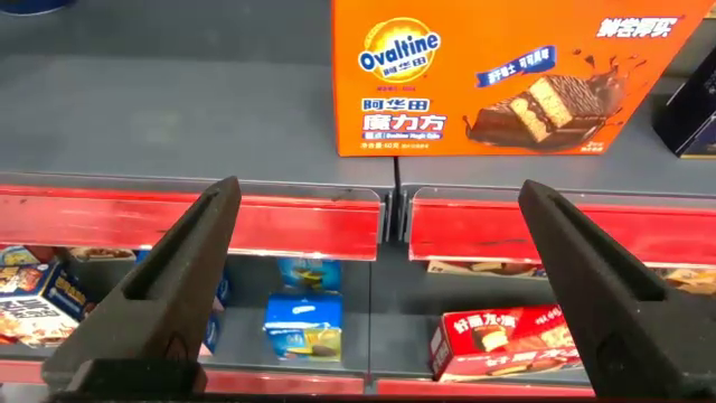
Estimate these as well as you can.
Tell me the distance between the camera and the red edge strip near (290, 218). 230 millimetres.
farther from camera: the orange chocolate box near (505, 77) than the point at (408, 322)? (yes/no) No.
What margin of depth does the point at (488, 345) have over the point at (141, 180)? 236 millimetres.
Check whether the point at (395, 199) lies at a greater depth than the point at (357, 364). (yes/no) No.
